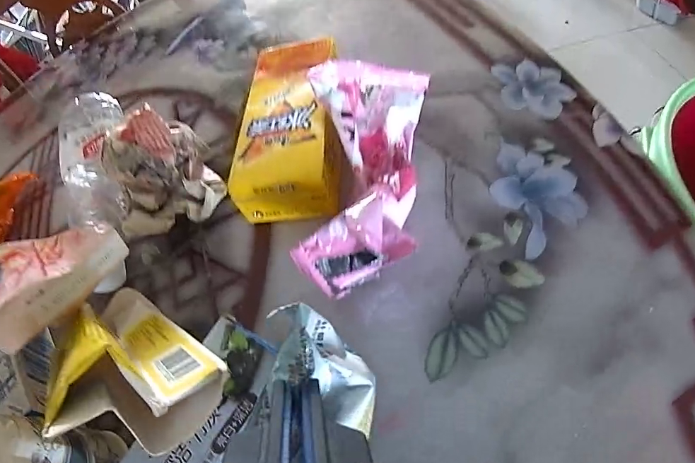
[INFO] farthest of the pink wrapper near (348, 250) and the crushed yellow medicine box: The crushed yellow medicine box.
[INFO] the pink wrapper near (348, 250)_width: 4cm.
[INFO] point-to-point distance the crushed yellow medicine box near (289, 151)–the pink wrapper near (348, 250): 8cm.
